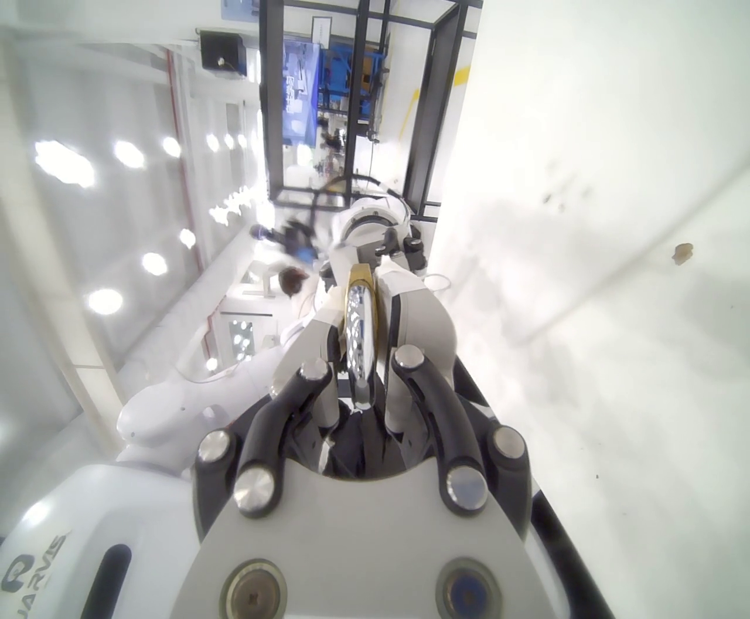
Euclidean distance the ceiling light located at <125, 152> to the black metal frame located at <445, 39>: 3.81 metres
